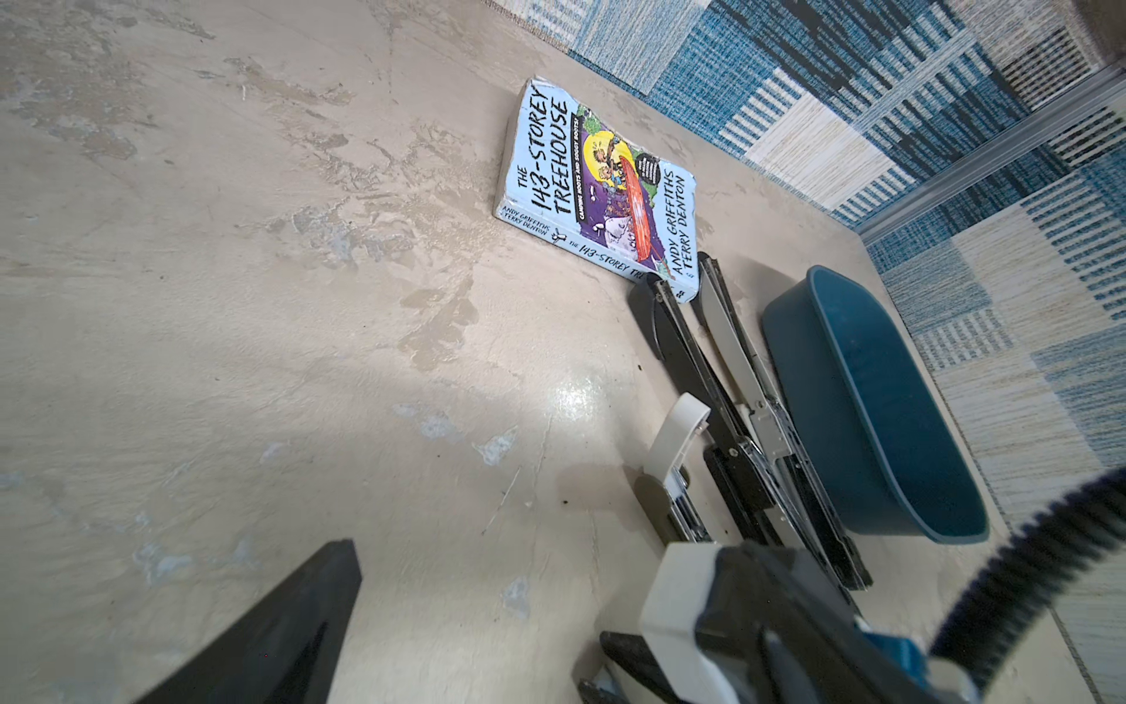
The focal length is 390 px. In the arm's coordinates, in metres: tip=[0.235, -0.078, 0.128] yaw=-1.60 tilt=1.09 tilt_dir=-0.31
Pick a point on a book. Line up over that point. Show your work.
Book: at (584, 189)
Spot straight below the gripper: (417, 586)
Gap right in the picture ≈ 0.089 m
Gap up in the picture ≈ 0.271 m
Picture right, in the arm's axes = (cos(yaw), sin(yaw)) = (cos(-1.60), sin(-1.60)) = (-0.029, -1.000)
Picture up, in the arm's axes = (-sin(yaw), cos(yaw)) = (1.000, -0.029)
Move = gap right * picture right + gap up * picture up = 0.089 * (-0.029, -1.000) + 0.271 * (1.000, -0.029) = (0.268, -0.097) m
Goal = tip + move = (0.235, -0.078) + (0.268, -0.097) = (0.503, -0.175) m
Distance to move = sqrt(0.268^2 + (-0.097)^2) = 0.285 m
Lined up to begin with (within 0.02 m)? 0.285 >= 0.02, so no
